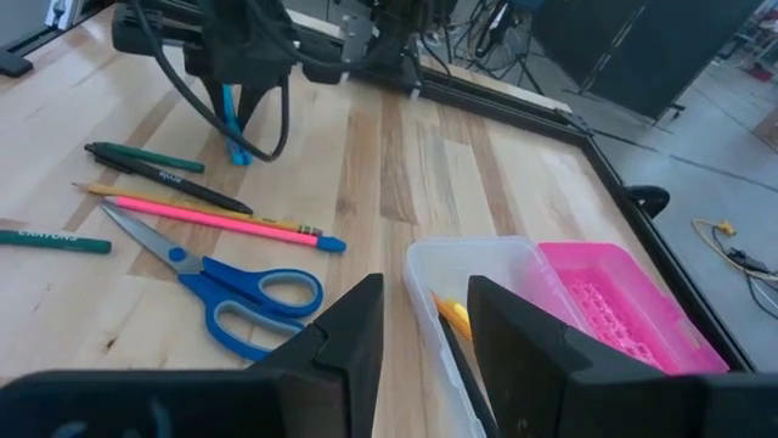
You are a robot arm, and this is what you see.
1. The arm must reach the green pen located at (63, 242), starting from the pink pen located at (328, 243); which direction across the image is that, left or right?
left
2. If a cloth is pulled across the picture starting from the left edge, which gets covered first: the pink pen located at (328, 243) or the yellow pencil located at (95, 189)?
the yellow pencil
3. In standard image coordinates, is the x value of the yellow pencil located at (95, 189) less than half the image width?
yes
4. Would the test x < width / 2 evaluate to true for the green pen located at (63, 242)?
yes
